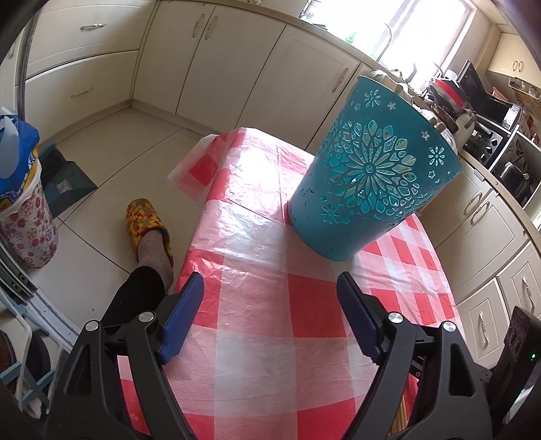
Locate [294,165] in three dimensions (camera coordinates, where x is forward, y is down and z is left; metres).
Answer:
(0.315, -0.084, -0.039)

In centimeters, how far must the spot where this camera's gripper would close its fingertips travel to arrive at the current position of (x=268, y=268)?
3.9

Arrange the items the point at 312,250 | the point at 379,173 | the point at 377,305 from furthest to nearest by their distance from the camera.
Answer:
1. the point at 312,250
2. the point at 379,173
3. the point at 377,305

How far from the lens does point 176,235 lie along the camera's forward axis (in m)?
0.64

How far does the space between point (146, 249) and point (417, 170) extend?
530 mm

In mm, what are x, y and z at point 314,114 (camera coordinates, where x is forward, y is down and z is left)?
(890, -502, -216)

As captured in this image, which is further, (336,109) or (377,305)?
(336,109)

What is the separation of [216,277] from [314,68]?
97.0 cm

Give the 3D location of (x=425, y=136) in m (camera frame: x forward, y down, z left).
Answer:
(0.105, -0.057, -0.108)

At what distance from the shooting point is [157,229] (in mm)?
492

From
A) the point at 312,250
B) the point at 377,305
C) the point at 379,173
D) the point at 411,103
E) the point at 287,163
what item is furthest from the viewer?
the point at 411,103

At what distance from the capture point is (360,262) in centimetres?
23.5

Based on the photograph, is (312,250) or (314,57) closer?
(312,250)

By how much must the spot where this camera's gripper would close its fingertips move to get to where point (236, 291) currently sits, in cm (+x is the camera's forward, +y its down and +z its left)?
(1.1, 1.6, 2.3)

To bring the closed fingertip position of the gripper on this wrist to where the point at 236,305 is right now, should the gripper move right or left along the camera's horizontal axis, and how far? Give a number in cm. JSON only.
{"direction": "left", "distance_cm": 2.2}

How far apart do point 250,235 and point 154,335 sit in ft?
0.42

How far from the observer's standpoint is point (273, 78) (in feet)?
2.65

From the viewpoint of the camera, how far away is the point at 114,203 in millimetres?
584

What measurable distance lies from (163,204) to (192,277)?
0.68m

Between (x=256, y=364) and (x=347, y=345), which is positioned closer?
(x=256, y=364)

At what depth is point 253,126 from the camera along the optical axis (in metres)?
0.99

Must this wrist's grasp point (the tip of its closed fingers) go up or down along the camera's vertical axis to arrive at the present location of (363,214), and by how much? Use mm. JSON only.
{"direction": "up", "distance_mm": 39}

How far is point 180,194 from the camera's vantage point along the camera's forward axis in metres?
0.75

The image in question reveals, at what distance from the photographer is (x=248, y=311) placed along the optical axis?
0.13 m

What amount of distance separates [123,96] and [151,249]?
1.10 metres

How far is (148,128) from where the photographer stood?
0.93 m

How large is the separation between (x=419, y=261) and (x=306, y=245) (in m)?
0.28
